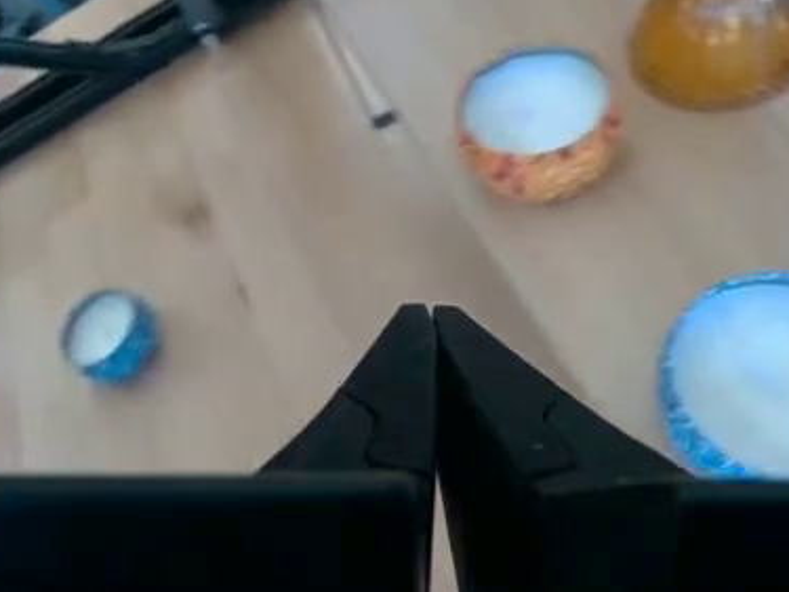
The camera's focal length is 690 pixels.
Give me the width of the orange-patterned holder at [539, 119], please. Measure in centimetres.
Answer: 5.9 centimetres
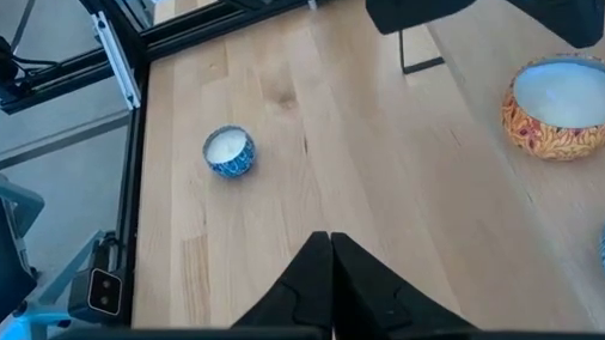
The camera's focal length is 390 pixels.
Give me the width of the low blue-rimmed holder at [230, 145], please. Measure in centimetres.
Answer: 6.0 centimetres
